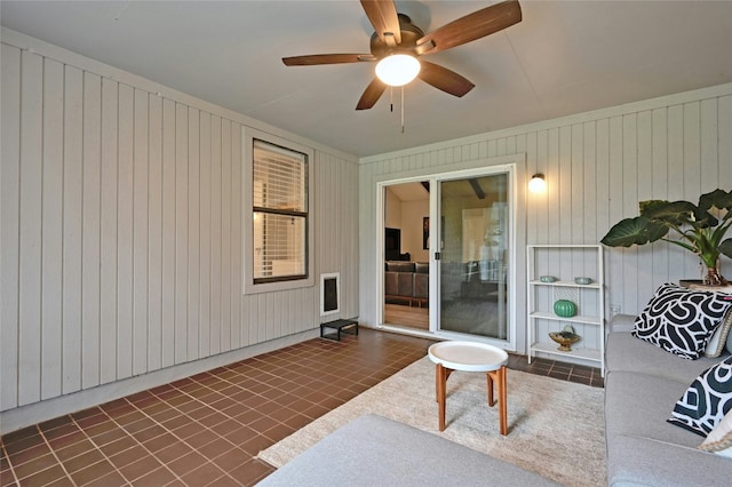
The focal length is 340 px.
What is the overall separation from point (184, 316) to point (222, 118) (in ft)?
6.41

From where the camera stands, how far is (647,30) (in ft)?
7.03

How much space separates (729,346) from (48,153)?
4.60 meters

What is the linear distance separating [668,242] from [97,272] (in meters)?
4.83

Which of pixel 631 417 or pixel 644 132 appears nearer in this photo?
pixel 631 417

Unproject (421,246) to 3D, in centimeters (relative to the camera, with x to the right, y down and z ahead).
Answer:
(165, 9, 1004)

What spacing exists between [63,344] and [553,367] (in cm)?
412

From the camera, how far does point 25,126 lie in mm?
2230

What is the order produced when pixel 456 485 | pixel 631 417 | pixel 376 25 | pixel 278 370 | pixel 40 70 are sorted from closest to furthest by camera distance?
pixel 456 485
pixel 631 417
pixel 376 25
pixel 40 70
pixel 278 370

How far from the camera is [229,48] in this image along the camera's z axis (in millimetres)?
2369

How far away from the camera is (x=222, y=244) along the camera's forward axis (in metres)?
3.39

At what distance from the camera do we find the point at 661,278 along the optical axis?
122 inches

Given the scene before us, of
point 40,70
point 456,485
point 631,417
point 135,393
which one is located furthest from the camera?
point 135,393

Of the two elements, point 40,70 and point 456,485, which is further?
point 40,70

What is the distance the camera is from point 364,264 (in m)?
5.10

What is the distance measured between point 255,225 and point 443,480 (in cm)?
321

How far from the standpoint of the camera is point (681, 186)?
9.97 feet

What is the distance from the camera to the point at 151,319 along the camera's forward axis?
2.85m

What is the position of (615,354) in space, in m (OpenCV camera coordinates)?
(1.64, 0.73, 2.21)

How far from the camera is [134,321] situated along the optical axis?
9.02 ft

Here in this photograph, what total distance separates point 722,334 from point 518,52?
2.22 meters

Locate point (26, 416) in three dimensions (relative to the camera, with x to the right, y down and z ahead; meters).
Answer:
(-2.26, 1.15, 2.25)

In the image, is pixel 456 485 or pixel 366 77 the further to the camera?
pixel 366 77
